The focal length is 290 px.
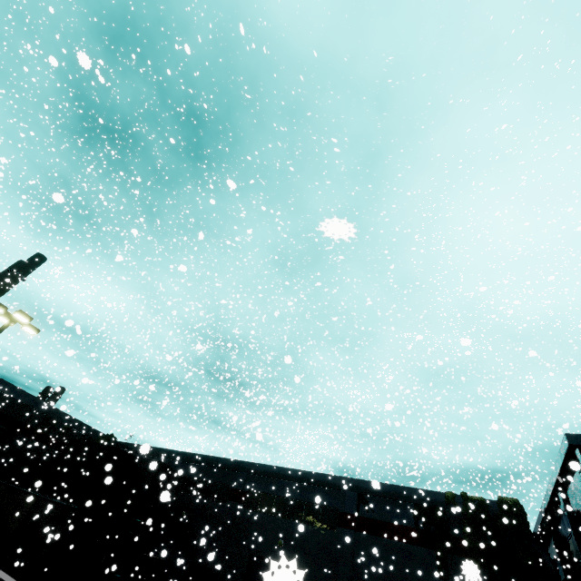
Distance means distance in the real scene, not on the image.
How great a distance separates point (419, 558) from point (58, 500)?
23526mm

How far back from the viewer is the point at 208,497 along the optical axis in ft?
94.4

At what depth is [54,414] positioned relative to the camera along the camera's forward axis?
110 ft

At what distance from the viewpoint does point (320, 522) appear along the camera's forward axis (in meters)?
23.5

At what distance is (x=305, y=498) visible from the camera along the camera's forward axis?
2505 cm

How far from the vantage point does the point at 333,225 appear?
734mm

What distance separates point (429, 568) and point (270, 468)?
46.5ft

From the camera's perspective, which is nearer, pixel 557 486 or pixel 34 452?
pixel 557 486

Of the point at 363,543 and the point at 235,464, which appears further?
the point at 235,464

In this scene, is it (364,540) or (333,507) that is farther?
(333,507)

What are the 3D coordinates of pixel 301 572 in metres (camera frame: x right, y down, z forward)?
(0.04, 1.01, 1.04)

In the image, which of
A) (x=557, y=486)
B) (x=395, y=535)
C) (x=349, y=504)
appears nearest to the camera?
(x=395, y=535)

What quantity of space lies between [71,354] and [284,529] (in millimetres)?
25131

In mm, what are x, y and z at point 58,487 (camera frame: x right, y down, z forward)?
(-18514, 15760, 23188)

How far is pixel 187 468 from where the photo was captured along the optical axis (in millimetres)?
31953

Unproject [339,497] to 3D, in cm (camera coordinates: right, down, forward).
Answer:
(410, 1717, 2405)

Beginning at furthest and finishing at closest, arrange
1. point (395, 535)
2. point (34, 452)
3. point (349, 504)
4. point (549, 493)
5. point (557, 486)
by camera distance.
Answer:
point (34, 452)
point (549, 493)
point (557, 486)
point (349, 504)
point (395, 535)

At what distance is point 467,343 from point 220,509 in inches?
1282

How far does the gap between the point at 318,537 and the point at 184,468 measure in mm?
16720

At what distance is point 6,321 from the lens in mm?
15398

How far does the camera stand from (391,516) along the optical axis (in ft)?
71.5

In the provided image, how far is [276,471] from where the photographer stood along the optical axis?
27531mm

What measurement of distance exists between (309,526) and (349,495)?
160 inches
